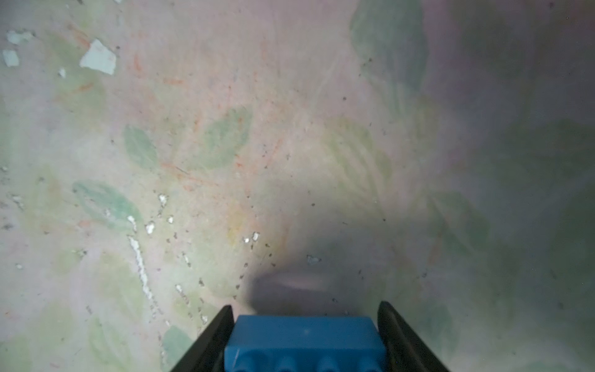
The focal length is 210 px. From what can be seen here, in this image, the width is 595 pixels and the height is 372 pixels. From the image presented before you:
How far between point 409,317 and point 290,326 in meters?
0.061

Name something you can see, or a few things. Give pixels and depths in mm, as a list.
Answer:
- blue lego brick (306, 341): 80 mm

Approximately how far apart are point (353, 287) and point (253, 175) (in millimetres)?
70

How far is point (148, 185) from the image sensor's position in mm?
100

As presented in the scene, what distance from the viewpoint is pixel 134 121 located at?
9.6 centimetres

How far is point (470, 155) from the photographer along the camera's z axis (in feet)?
0.301

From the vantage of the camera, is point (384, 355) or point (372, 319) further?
point (372, 319)

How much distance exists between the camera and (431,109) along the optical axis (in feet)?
0.294

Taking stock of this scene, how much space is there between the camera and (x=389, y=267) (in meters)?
0.101

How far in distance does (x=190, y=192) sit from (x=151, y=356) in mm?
89

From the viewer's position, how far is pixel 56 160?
3.93 inches

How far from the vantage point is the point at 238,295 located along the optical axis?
0.347 ft

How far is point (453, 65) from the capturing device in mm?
87

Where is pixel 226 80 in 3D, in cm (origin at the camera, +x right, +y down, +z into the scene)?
(-3.3, -4.6, 9.1)

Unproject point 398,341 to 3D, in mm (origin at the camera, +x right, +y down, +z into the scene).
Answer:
(34, 49, 73)

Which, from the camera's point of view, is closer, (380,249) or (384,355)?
(384,355)
